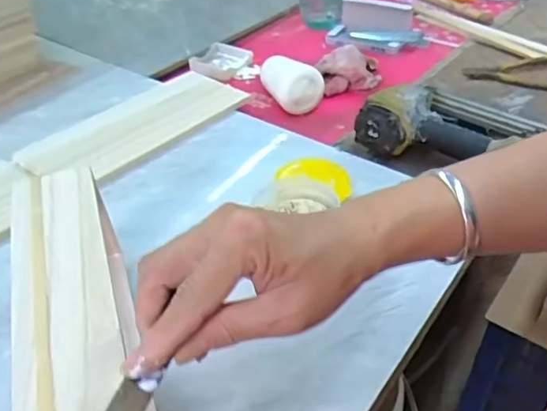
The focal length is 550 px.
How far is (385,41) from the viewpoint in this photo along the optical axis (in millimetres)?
871

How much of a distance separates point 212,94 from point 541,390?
645mm

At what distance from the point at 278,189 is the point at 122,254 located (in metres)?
0.15

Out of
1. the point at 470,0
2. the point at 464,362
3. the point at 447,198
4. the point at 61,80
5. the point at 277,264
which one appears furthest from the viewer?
the point at 464,362

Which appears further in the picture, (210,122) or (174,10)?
(174,10)

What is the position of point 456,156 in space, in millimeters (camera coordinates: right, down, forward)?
(211, -56, 615)

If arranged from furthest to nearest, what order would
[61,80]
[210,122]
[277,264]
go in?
[61,80]
[210,122]
[277,264]

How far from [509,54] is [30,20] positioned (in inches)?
27.89

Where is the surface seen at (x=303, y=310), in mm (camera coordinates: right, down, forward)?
(15, 53, 279)

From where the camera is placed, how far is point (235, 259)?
26.9cm

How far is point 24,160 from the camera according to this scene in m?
0.62

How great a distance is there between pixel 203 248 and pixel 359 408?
18.4cm

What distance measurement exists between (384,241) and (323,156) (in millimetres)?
316

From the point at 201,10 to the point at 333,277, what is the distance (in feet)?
2.89

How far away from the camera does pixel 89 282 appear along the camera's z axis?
0.34 metres

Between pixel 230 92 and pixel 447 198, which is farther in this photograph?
pixel 230 92

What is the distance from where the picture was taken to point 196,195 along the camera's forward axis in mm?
577

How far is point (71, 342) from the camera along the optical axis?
30.8 cm

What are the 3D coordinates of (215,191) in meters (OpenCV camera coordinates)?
(-0.060, -0.014, 0.577)

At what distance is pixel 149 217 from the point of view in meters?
0.55

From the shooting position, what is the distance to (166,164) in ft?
2.03

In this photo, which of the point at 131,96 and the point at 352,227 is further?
the point at 131,96

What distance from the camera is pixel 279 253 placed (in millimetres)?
273
